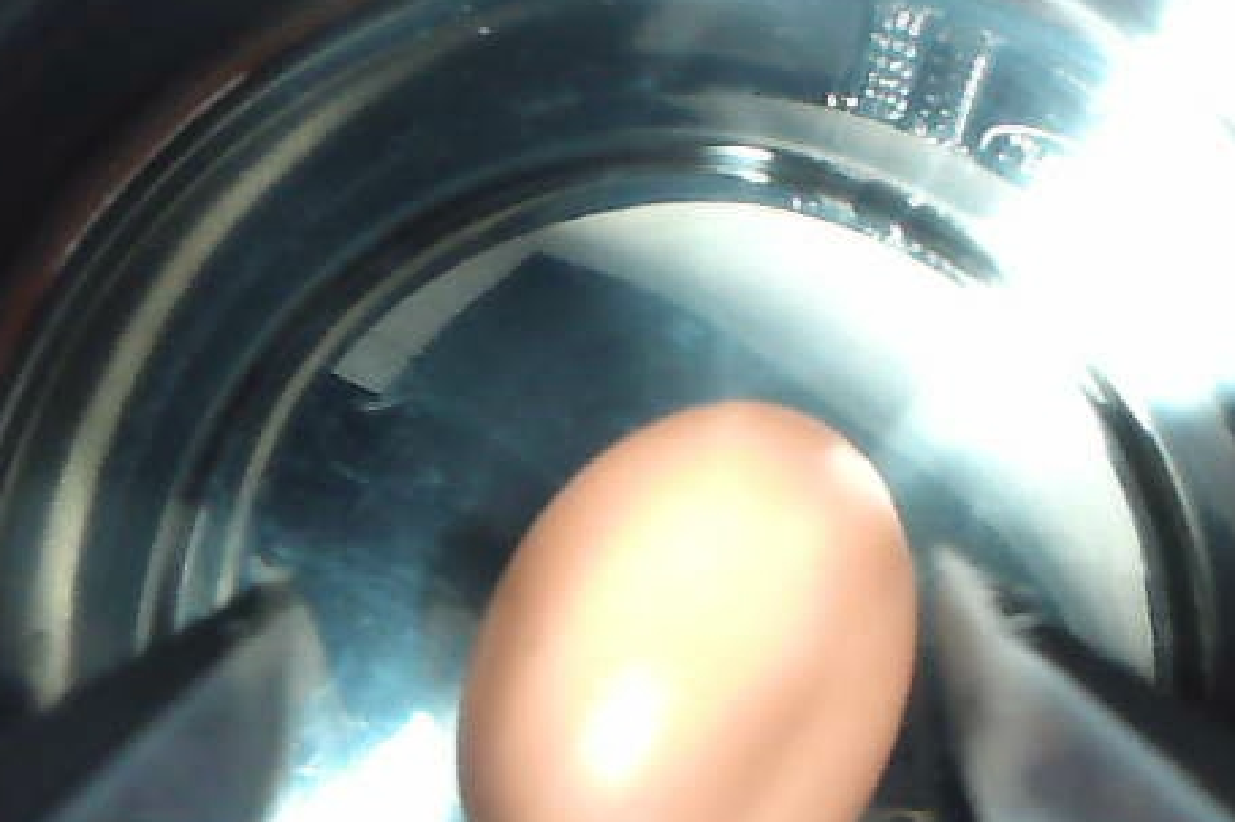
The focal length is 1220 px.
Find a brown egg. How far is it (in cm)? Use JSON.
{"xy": [693, 671], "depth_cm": 11.0}
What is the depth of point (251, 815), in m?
0.12
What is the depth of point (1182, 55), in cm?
12.5
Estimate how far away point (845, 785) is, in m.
0.12
